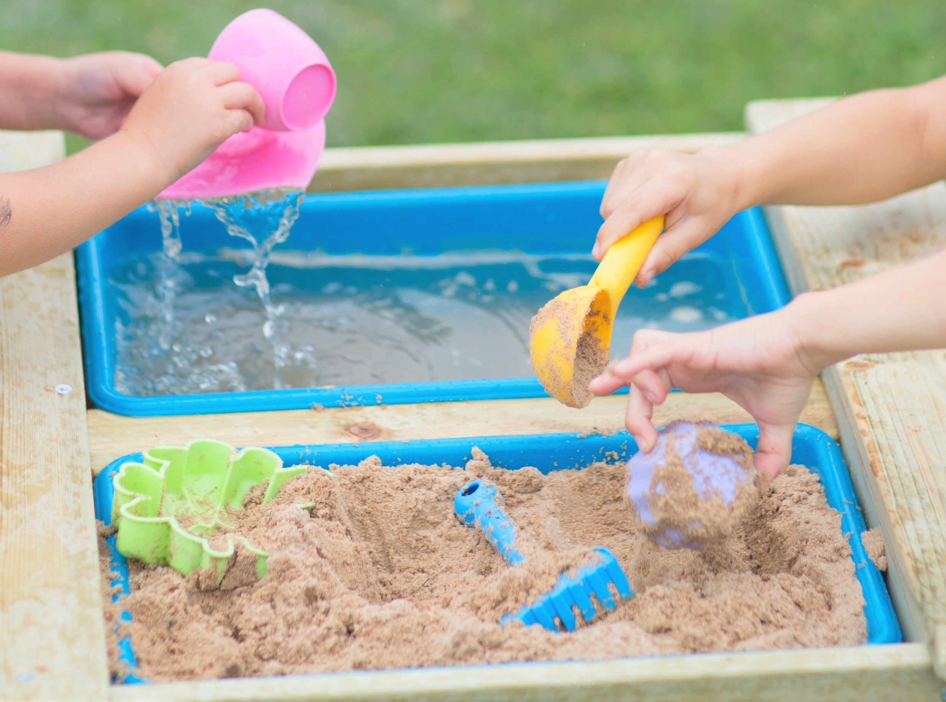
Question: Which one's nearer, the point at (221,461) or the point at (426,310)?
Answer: The closer one is the point at (221,461).

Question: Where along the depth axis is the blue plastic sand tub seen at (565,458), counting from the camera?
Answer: The depth is 36.2 inches.

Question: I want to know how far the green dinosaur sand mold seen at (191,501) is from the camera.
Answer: 33.9 inches from the camera.

